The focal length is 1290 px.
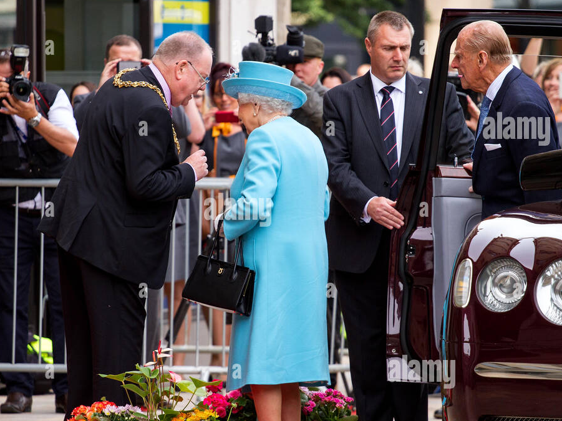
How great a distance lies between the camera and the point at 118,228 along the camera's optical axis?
5.88 meters

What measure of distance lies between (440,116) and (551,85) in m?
5.92

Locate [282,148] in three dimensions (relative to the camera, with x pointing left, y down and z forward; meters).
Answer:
(-0.01, -0.28, 5.83)

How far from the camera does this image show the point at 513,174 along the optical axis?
5.92m

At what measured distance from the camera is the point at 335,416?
6569 mm

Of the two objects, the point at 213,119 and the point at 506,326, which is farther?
the point at 213,119

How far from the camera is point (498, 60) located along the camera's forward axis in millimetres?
6066

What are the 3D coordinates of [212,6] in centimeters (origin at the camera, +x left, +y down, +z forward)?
(74, -219, 1385)

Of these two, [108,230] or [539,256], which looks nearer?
[539,256]

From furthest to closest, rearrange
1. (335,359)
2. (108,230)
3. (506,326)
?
(335,359) → (108,230) → (506,326)

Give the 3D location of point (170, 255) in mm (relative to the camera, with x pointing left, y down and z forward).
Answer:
(805, 330, 9372)

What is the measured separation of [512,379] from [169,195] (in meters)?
2.01

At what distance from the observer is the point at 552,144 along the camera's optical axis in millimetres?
5952

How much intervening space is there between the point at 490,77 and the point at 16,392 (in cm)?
430

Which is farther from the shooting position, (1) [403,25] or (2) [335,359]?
(2) [335,359]

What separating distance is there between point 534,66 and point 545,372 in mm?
5236

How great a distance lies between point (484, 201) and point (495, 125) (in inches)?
13.9

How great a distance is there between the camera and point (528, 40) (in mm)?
7020

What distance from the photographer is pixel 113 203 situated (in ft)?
19.3

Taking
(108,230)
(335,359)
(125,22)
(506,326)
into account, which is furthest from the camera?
(125,22)

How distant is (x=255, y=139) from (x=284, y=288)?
0.69m

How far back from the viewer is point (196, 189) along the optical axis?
29.8 ft

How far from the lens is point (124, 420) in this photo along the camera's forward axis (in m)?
5.52
